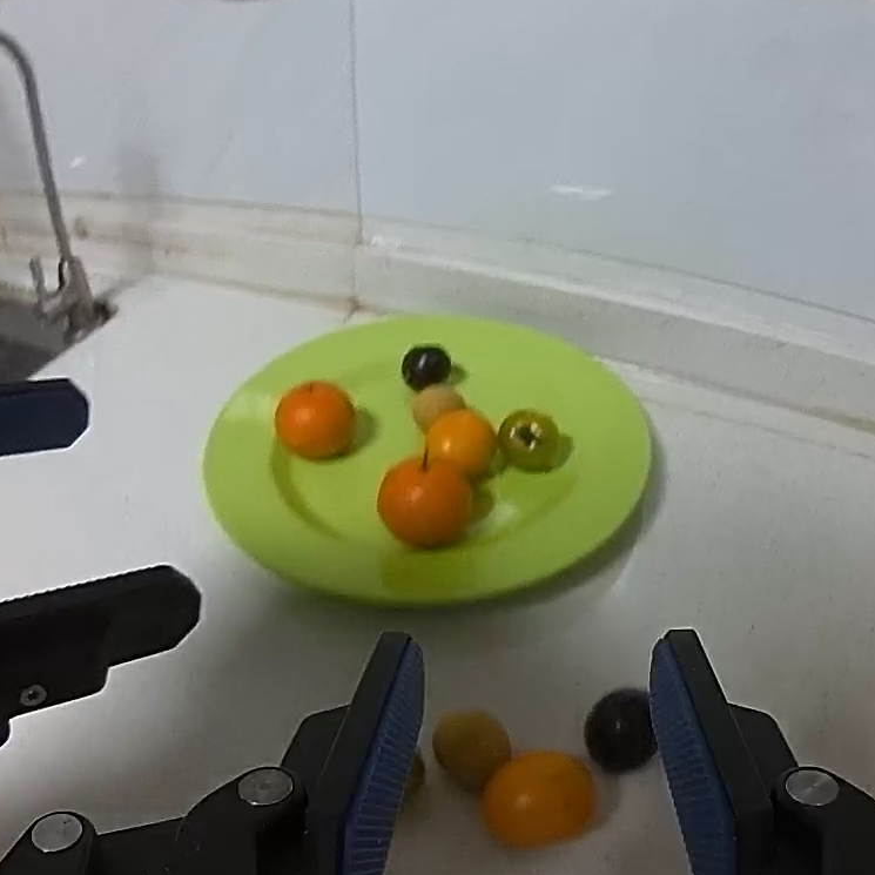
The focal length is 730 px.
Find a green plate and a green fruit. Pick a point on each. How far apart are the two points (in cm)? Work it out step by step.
Green plate: at (307, 519), depth ≈ 30.9 cm
Green fruit: at (529, 435), depth ≈ 33.8 cm
Difference in the image plane ≈ 10.5 cm
Depth difference = 33.8 − 30.9 = 2.9 cm
Distance = √(difference in the image plane² + depth difference²) = √(10.5² + 2.9²) = 10.9 cm
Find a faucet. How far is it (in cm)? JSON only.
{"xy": [72, 302], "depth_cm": 45.8}
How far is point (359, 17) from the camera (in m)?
0.367
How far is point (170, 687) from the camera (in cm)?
24.6
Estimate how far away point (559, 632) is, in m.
0.281
